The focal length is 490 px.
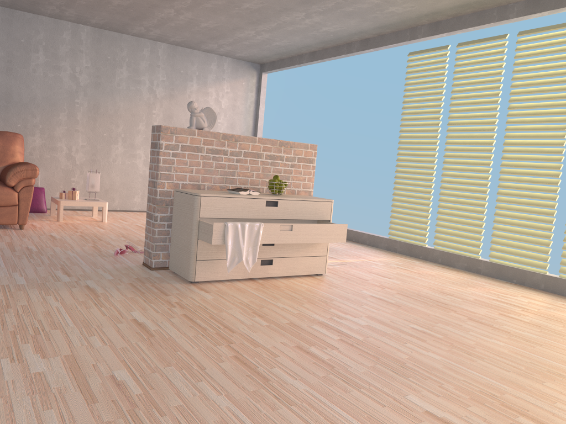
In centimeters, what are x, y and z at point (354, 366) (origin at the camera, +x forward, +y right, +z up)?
(212, 31, -67)

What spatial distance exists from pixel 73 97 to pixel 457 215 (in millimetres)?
5052

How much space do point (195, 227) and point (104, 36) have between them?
15.0 feet

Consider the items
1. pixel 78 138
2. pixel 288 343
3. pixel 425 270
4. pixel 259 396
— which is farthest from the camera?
pixel 78 138

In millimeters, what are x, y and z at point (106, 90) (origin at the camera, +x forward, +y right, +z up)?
(6730, -2417, 1673)

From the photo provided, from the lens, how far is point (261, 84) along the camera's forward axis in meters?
7.96

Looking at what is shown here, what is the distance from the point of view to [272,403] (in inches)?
68.0

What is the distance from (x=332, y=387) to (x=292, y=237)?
162cm

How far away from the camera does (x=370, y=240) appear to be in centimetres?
580

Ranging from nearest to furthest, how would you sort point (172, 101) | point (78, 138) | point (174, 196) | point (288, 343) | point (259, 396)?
point (259, 396), point (288, 343), point (174, 196), point (78, 138), point (172, 101)

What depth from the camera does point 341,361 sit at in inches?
85.3

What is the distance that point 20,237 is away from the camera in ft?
14.4

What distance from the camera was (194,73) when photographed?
24.3 ft

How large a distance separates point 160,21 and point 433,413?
18.4ft

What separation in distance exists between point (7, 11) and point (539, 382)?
6714 millimetres

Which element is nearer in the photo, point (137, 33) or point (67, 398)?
point (67, 398)

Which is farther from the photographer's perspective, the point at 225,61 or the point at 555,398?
the point at 225,61

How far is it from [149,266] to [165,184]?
0.62 metres

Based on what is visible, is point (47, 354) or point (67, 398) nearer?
point (67, 398)

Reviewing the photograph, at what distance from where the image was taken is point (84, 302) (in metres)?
2.69

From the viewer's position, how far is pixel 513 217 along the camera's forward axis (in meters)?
4.35

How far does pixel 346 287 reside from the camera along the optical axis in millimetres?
3594

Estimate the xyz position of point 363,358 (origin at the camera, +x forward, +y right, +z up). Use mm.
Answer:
(2228, 368, -667)
